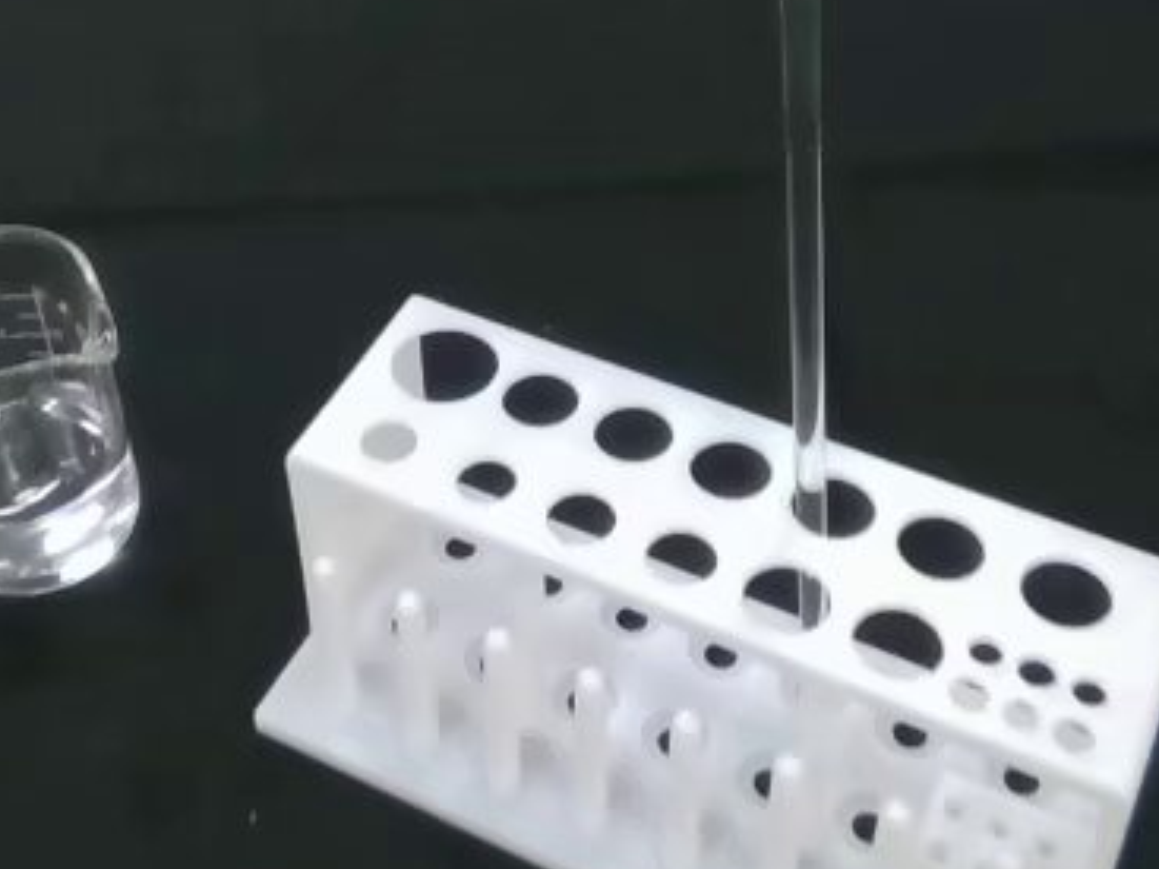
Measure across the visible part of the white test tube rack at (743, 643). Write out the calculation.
True size ≈ 22.9 cm
Opposite edges: (295, 520), (1133, 814)
Size in the image = sqrt((1133 - 295)^2 + (814 - 520)^2) = 888 px
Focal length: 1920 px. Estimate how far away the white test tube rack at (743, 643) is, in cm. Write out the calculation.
Depth = focal length * true size / size in the image = 1920 * 22.9 / 888 = 49.5 cm
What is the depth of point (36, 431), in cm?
56.5
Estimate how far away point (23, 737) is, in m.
0.564
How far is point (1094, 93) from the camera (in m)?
0.773
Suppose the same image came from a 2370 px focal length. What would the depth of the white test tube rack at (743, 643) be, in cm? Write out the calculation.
Depth = focal length * true size / size in the image = 2370 * 22.9 / 888 = 61.1 cm
